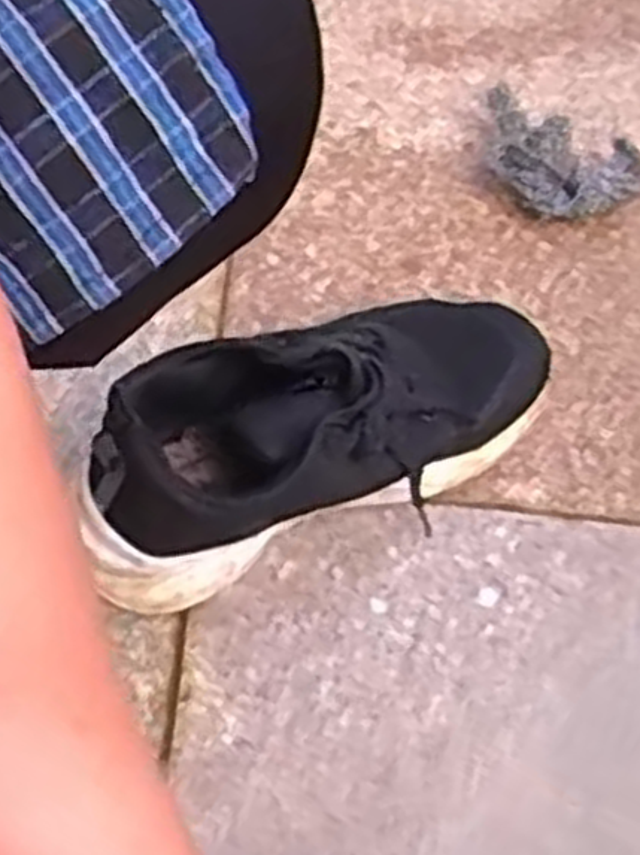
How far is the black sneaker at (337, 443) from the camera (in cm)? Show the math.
Edges: (79, 525), (543, 334)
Actual size across the line of sight ~ 22.8 cm
Size in pixels = sqrt((543 - 79)**2 + (525 - 334)**2) = 502 px
Focal length ~ 1140 px
Depth = focal length * actual size / size in pixels = 1140 * 22.8 / 502 = 51.8 cm
